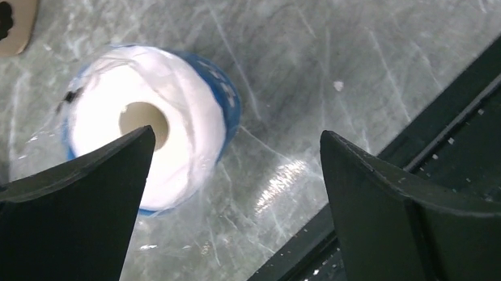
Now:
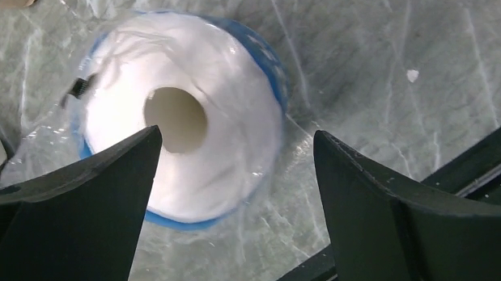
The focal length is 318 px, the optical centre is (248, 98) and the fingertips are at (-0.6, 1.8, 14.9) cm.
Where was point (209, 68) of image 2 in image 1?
[170, 84]
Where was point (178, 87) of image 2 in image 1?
[146, 101]
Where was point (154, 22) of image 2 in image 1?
[123, 52]
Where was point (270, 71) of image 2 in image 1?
[216, 86]
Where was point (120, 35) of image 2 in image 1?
[98, 59]
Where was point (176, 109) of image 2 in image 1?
[145, 119]
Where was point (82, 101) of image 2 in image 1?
[72, 109]
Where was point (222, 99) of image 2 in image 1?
[180, 108]
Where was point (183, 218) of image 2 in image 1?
[153, 207]
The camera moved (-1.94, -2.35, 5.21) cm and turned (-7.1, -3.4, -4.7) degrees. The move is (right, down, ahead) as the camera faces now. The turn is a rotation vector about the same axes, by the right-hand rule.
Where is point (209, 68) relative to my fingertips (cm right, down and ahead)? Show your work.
In image 1: (170, 84)
Lens distortion: small
With the camera's turn undone = (170, 84) rotated by (7.1, 3.4, 4.7) degrees = (192, 39)
Parallax in y = 39 - 68 = -29 px
Pixels from centre = 39 - 98 = -59 px
Depth = (focal length * move down - pixels from centre * move ahead) / parallax = (318 * (-2.35) - (-59) * 5.21) / (-29) = (-747.3 - (-307.39)) / (-29) = -439.91 / (-29) = 15.2 cm
Right of the camera = (x - centre x) * depth / focal length = (209 - 248) * 15.2 / 318 = -1.9 cm
Down from the camera = (y - centre y) * depth / focal length = (68 - 98) * 15.2 / 318 = -1.4 cm
Offset = (right, down, depth) - fingertips = (-1.9, -1.4, 15.2) - (-0.6, 1.8, 14.9) = (-1.3, -3.2, 0.3) cm
Would closing now pinch that exact spot? no
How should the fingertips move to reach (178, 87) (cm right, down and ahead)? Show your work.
In image 1: (146, 101)
Lens distortion: small
With the camera's turn undone = (146, 101) rotated by (7.1, 3.4, 4.7) degrees = (167, 54)
Parallax in y = 54 - 87 = -33 px
Pixels from centre = 54 - 98 = -44 px
Depth = (focal length * move down - pixels from centre * move ahead) / parallax = (318 * (-2.35) - (-44) * 5.21) / (-33) = (-747.3 - (-229.24)) / (-33) = -518.06 / (-33) = 15.7 cm
Right of the camera = (x - centre x) * depth / focal length = (178 - 248) * 15.7 / 318 = -3.5 cm
Down from the camera = (y - centre y) * depth / focal length = (87 - 98) * 15.7 / 318 = -0.5 cm
Offset = (right, down, depth) - fingertips = (-3.5, -0.5, 15.7) - (-0.6, 1.8, 14.9) = (-2.9, -2.3, 0.8) cm
Would closing now pinch that exact spot? no
